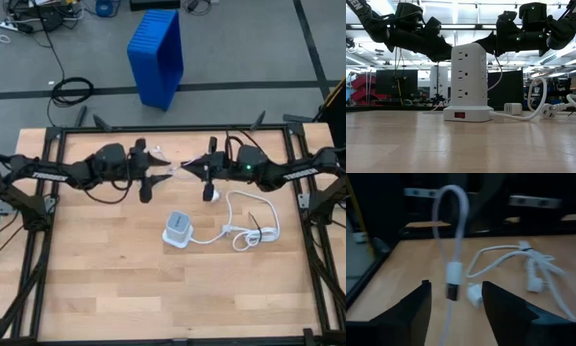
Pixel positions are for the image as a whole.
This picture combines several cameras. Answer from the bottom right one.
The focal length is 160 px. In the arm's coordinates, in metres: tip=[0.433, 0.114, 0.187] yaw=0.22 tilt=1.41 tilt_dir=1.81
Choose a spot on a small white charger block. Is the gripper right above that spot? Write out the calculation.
Small white charger block: at (475, 293)
Going straight down, the gripper lands at: (456, 297)
Error right in the picture ~ 0.040 m
Error up in the picture ~ 0.149 m
Picture right, in the arm's axes = (cos(yaw), sin(yaw)) = (cos(0.22), sin(0.22)) = (0.976, 0.218)
Picture up, in the arm's axes = (-sin(yaw), cos(yaw)) = (-0.218, 0.976)
Move = error right * picture right + error up * picture up = 0.040 * (0.976, 0.218) + 0.149 * (-0.218, 0.976) = (0.007, 0.154) m
Target = tip + move = (0.433, 0.114) + (0.007, 0.154) = (0.440, 0.268) m
Length of the move = sqrt(0.007**2 + 0.154**2) = 0.154 m
Lined up (within 0.02 m)? 0.154 >= 0.02, so no
